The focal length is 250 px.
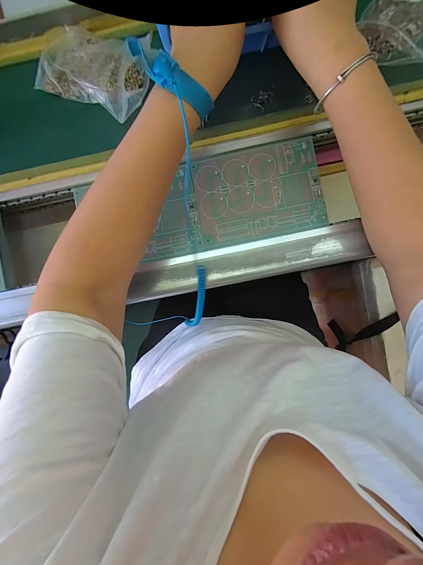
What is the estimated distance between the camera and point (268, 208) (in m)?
0.334

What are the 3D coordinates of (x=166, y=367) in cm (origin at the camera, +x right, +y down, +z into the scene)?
(-7.4, 13.9, 40.4)

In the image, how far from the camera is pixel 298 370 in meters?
0.276

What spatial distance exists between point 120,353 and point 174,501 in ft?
0.393

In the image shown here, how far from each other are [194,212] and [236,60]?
6.52 inches

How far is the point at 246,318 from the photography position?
0.461 meters

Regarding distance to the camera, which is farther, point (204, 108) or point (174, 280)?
point (174, 280)

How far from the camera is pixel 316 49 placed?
0.232m

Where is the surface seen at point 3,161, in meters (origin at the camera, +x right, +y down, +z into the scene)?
(-0.331, -0.191, 0.392)

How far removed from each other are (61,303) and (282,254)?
0.254m

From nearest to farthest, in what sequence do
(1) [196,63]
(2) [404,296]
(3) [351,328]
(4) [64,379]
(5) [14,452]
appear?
(5) [14,452]
(4) [64,379]
(1) [196,63]
(2) [404,296]
(3) [351,328]

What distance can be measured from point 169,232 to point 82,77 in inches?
9.32

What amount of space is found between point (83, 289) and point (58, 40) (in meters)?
0.363

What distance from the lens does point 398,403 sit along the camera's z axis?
0.701ft

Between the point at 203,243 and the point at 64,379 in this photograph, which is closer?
the point at 64,379

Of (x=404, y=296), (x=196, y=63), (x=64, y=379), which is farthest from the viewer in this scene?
(x=404, y=296)

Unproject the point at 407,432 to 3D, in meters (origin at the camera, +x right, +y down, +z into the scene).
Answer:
(0.154, 0.118, 0.194)

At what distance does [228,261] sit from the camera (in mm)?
324

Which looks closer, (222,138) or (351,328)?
(222,138)

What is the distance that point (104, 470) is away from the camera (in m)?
0.161

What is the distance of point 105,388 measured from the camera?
19.9 centimetres

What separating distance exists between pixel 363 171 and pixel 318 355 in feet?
0.691

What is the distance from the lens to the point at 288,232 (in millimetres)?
328
